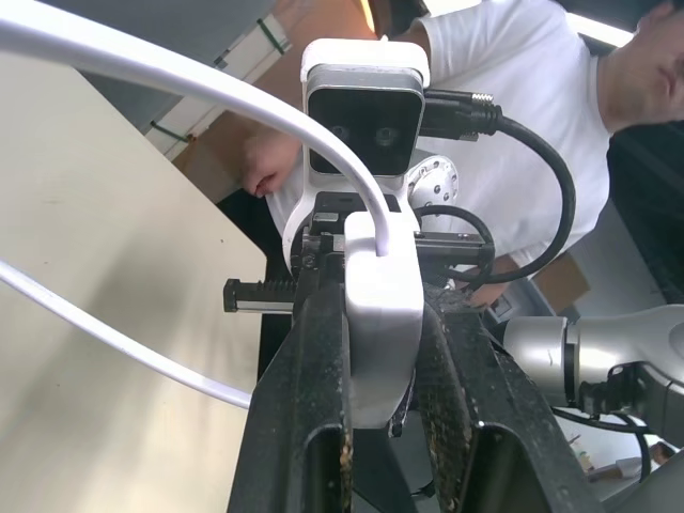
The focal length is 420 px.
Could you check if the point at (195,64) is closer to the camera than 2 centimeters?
no

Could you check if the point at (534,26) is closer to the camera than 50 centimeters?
no

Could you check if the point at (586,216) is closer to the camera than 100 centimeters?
yes

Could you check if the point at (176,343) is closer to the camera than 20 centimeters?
no

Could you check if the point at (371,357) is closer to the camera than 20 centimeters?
yes

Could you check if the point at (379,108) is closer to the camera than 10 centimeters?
no

